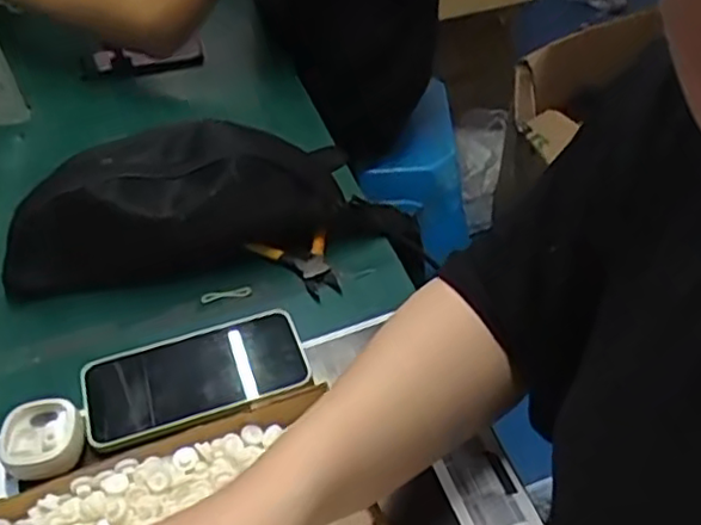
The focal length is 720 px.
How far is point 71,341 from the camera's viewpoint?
56.4 centimetres

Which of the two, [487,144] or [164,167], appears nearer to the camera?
[164,167]

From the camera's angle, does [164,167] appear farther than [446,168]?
No

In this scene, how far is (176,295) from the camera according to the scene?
0.596 m

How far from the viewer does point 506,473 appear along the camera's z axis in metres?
0.471

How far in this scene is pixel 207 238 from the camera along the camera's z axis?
587mm

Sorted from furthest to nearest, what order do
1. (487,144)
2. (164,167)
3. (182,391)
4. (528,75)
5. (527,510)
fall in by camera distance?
(487,144) → (528,75) → (164,167) → (182,391) → (527,510)

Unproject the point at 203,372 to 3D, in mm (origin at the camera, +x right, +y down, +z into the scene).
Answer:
(-107, 81, 529)

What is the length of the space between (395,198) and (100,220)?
1.894ft

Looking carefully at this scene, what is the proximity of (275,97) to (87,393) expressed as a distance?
45.7 cm

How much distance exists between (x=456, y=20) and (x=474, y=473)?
3.612ft

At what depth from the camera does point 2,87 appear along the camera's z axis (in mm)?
737

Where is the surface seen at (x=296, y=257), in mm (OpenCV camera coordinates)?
(-45, -5, 609)

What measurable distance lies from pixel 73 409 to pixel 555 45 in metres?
1.083

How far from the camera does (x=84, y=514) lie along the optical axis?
0.415 metres

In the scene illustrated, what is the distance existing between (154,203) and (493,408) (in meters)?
0.306

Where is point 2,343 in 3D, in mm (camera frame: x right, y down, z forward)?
(-273, 63, 569)

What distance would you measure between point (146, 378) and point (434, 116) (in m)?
0.738

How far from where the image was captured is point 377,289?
609 mm

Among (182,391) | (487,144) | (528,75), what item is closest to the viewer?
(182,391)

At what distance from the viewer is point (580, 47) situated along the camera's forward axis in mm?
1305

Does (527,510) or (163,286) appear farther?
(163,286)

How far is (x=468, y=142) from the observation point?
148.3cm
